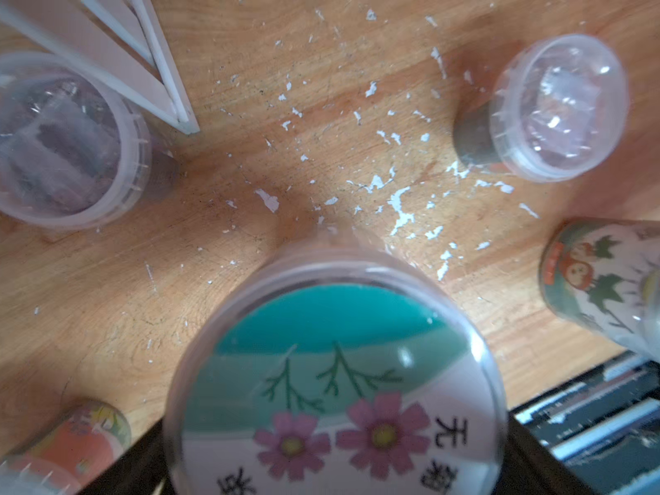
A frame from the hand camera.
Find the depth of point (207, 50).
About 176mm
what depth is point (408, 229) at
About 207mm
I'd like the distance from the camera to point (111, 62).
About 105mm
Distance of point (62, 420) relative to point (207, 50)?
About 239mm
Estimate depth: point (501, 138).
About 146mm
